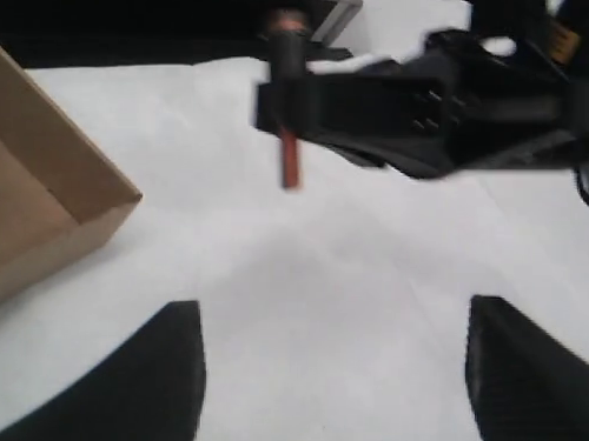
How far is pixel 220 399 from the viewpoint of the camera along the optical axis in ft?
1.18

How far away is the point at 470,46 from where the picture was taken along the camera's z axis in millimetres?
258

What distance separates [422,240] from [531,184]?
247 mm

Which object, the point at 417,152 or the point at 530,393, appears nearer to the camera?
the point at 530,393

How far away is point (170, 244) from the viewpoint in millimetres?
407

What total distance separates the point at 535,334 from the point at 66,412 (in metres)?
0.07

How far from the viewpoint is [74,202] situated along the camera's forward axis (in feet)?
1.19

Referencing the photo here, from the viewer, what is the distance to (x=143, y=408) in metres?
0.09

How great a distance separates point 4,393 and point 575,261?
0.69 m

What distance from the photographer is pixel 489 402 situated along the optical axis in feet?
0.35

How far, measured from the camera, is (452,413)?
472 mm

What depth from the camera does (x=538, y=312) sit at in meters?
0.66

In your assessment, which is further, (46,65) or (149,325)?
(46,65)

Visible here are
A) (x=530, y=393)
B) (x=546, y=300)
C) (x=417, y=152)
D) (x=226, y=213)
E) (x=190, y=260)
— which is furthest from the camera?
(x=546, y=300)

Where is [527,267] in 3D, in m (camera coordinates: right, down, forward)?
(0.289, 0.059, 0.717)

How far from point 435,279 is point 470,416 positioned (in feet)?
0.46

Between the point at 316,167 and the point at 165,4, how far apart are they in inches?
8.49

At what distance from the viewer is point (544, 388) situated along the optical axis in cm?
8.3

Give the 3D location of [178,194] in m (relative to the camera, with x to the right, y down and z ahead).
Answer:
(-0.086, -0.020, 0.440)

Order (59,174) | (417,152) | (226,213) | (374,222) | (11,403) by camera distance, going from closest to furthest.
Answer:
(417,152), (11,403), (59,174), (226,213), (374,222)

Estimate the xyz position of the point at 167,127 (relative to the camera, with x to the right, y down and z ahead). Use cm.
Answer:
(-10.3, -7.6, 47.7)

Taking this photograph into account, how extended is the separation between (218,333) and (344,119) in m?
0.20

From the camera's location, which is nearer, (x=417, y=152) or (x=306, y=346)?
(x=417, y=152)
